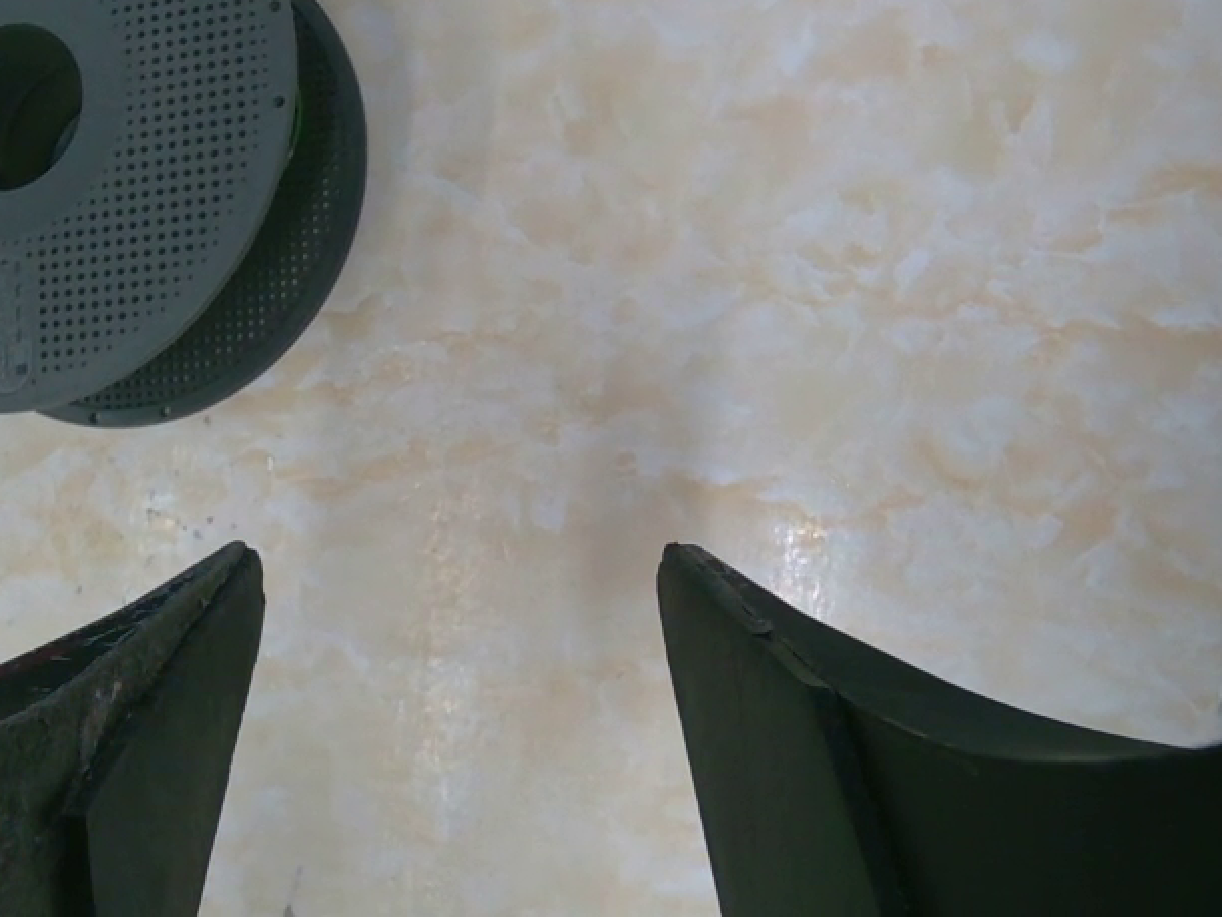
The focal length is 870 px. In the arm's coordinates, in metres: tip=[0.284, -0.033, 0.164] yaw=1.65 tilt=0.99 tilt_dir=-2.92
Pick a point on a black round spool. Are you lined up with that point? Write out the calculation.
Black round spool: pixel (23, 119)
Where the gripper would land if it went straight down: (562, 548)
Error right in the image ≈ -0.184 m
Error up in the image ≈ 0.148 m
Image right, in the arm's axes = (cos(yaw), sin(yaw)) = (cos(1.65), sin(1.65)) = (-0.079, 0.997)
Image up, in the arm's axes = (-sin(yaw), cos(yaw)) = (-0.997, -0.079)
Move = error right × image right + error up × image up = -0.184 × (-0.079, 0.997) + 0.148 × (-0.997, -0.079) = (-0.133, -0.195) m
New position = tip + move = (0.284, -0.033) + (-0.133, -0.195) = (0.151, -0.228) m
Distance to move = √((-0.133)² + (-0.195)²) = 0.236 m
Lined up (within 0.02 m)? 0.236 ≥ 0.02, so no
